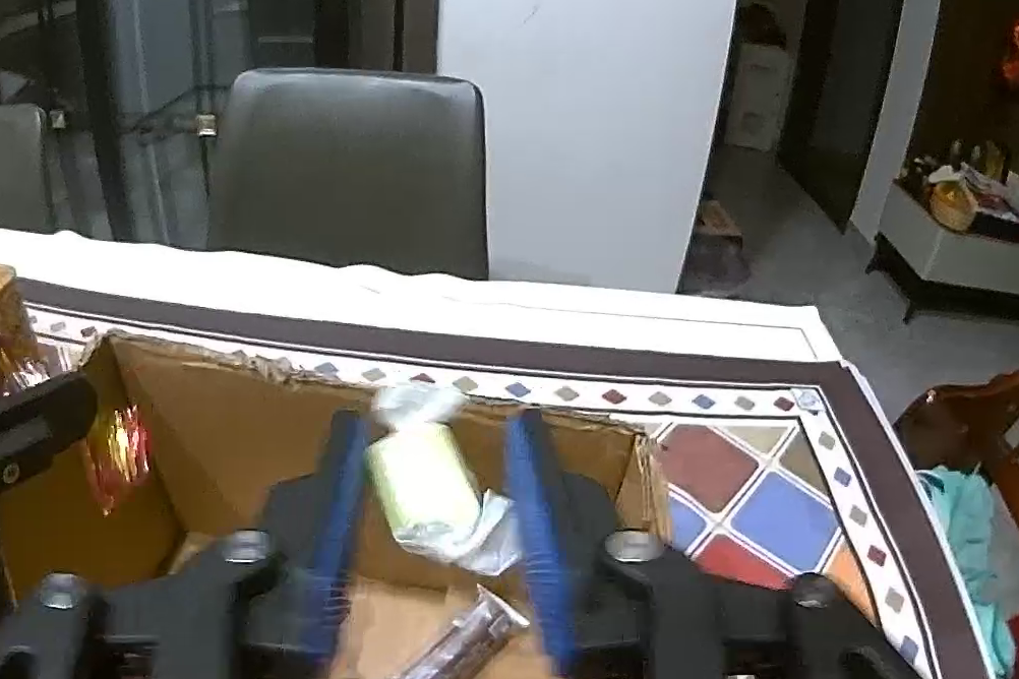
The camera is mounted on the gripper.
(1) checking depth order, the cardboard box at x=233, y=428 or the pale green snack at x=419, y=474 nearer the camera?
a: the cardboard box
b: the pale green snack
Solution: b
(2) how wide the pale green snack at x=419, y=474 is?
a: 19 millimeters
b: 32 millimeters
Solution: a
